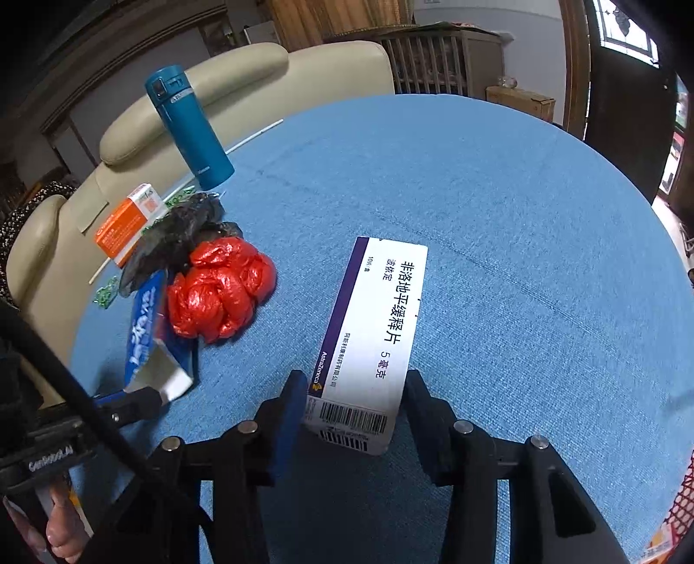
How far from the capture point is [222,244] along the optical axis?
0.502 ft

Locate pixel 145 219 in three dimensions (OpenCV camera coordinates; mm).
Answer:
(-330, -139, 317)

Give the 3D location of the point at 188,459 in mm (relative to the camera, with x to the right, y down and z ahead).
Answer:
(-52, 49, 63)

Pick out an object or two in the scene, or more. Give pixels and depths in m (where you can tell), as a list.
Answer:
- cream sofa [242, 82]
- toothpaste box [143, 330]: 0.136 m
- blue table [499, 217]: 0.179 m
- long white medicine box [378, 320]: 0.132 m

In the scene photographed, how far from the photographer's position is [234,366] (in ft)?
0.52

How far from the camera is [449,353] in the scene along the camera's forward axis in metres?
0.13

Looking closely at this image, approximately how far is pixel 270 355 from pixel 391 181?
0.19 m

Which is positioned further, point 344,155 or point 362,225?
point 344,155

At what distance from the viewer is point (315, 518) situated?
0.10 m

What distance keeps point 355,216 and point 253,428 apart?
0.600 feet

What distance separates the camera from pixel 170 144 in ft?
1.41

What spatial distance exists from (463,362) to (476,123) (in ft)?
1.21

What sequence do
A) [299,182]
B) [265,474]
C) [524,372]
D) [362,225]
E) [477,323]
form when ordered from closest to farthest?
[265,474] → [524,372] → [477,323] → [362,225] → [299,182]

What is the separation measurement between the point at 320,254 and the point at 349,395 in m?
0.12

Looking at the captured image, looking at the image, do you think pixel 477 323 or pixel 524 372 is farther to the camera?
pixel 477 323

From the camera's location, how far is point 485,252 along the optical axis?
0.533ft

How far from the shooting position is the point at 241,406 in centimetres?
14.1

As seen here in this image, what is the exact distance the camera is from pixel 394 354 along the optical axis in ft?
0.40
